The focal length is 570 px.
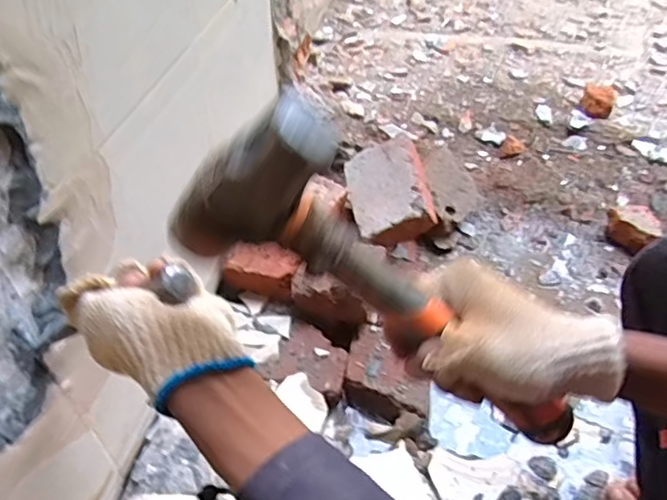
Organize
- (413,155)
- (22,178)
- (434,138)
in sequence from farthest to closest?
(434,138) → (413,155) → (22,178)

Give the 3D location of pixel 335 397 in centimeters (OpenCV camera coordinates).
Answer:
(0.2, 17.9, 69.7)

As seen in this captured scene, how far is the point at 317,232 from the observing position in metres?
0.303

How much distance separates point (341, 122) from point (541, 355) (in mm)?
745

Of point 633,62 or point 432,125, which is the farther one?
point 633,62

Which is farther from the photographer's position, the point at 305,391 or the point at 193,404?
the point at 305,391

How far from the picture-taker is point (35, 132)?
0.399m

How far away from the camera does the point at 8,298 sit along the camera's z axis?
1.367ft

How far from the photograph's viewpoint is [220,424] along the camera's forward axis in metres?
0.321

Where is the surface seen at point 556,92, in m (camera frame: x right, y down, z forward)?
(0.444, -0.314, 1.145)

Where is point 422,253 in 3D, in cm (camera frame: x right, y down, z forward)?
(13.6, 0.6, 88.3)

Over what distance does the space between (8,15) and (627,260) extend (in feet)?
2.791

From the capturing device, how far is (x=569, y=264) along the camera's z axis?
882 mm

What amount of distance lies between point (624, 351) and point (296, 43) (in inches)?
28.94

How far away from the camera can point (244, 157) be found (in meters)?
0.271

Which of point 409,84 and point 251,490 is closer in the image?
point 251,490

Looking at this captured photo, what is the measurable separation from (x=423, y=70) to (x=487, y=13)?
33.9 cm

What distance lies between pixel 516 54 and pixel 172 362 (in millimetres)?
1155

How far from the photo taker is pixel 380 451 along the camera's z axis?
2.196 feet

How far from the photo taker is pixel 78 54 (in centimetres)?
42.0

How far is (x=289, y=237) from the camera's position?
29.9cm

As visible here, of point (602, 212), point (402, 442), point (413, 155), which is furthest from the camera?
point (602, 212)

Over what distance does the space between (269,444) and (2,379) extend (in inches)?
9.13
